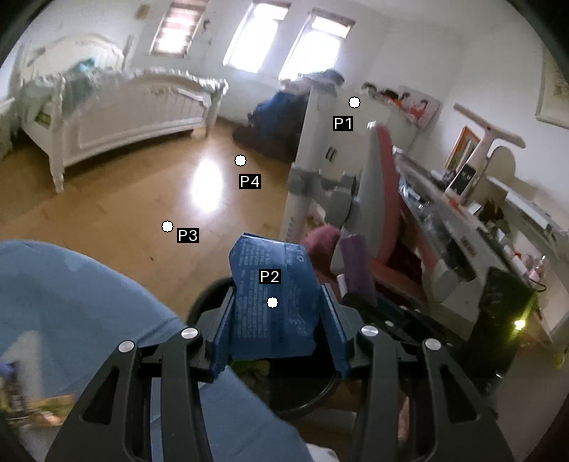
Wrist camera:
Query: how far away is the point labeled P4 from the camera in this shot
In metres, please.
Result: 2.115
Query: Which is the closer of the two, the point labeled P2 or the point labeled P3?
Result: point labeled P2
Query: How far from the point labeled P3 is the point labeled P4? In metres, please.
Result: 1.308
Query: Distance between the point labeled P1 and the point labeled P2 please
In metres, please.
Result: 2.297
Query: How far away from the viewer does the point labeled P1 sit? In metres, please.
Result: 1.789
